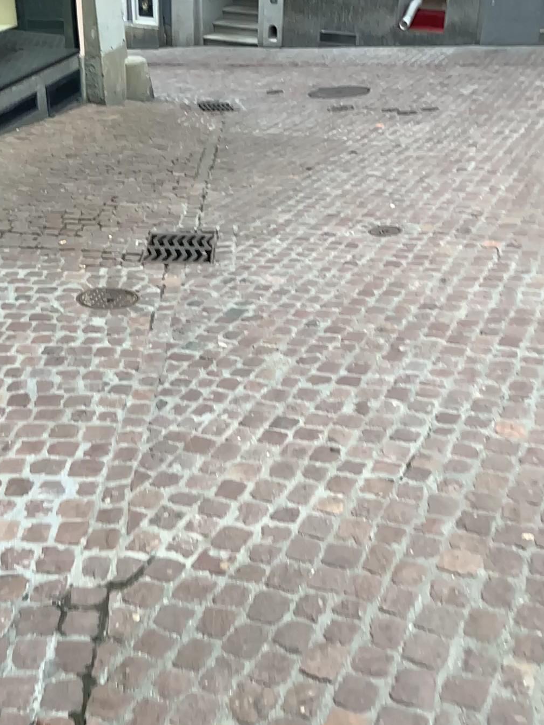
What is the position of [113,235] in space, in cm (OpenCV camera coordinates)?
(-90, -72, 483)

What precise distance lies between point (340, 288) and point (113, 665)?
2.42m

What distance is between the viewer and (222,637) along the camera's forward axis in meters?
2.10

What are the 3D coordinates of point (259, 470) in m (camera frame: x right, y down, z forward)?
(-0.04, 0.34, 2.72)

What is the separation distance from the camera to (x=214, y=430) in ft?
9.68

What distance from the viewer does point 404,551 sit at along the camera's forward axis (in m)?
2.34

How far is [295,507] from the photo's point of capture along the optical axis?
2546mm

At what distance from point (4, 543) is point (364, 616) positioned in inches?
39.6

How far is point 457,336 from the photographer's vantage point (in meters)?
3.54

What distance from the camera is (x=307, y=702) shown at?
1.91m

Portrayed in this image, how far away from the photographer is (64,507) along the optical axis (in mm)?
2569

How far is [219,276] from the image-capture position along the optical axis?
430 centimetres

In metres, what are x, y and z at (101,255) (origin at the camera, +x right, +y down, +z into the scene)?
(-0.90, -0.56, 4.53)

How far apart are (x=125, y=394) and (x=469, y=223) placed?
2556 mm

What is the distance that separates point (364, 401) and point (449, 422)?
1.03ft

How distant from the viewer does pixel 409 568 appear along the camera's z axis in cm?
228
